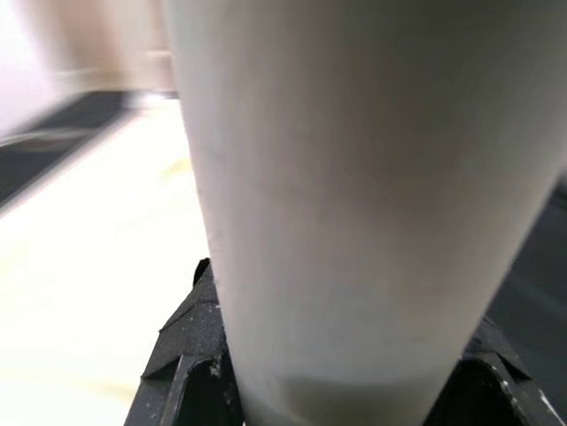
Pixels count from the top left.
Is the leg @ x=354, y=196 nearer than 0.02 m to the camera or not?
=> no
How distant is the leg @ x=354, y=196 from pixel x=399, y=255 (meters)?
=> 0.011
Which is farther out, pixel x=44, y=185 or pixel x=359, y=268?
=> pixel x=44, y=185
Of pixel x=379, y=280 and pixel x=120, y=185, which lies nearer to the camera?
=> pixel x=379, y=280
